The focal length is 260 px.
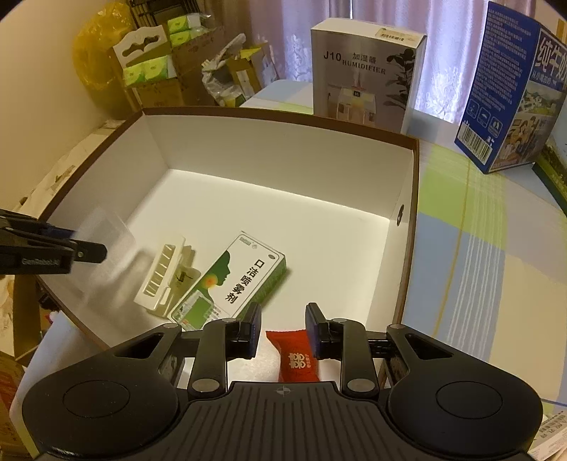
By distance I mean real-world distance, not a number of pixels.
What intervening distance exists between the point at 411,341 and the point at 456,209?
284mm

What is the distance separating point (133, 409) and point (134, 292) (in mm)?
250

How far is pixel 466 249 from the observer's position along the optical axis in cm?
25.0

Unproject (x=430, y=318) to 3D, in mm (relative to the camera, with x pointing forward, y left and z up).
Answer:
(216, -143, -74)

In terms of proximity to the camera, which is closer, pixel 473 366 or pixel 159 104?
pixel 473 366

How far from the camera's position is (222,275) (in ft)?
0.76

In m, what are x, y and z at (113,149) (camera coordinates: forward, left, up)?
(0.259, 0.203, 0.112)

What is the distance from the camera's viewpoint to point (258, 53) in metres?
0.71

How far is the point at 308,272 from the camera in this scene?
25.5 centimetres

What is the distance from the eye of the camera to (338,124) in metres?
0.21

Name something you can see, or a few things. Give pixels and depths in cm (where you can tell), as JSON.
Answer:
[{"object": "humidifier carton", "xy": [365, 71], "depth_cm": 24.8}, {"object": "red packet", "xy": [296, 355], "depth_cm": 20.3}, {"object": "blue milk carton", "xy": [510, 89]}, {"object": "checked tablecloth", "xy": [478, 248], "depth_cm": 24.8}]

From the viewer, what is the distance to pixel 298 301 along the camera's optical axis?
0.24 m

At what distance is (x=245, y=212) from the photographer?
0.30 meters

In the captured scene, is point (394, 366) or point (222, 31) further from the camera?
point (222, 31)

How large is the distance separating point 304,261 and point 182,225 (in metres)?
0.15

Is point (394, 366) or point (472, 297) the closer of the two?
point (394, 366)

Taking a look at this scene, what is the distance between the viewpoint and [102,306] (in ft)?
0.80

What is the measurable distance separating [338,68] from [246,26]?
1163mm
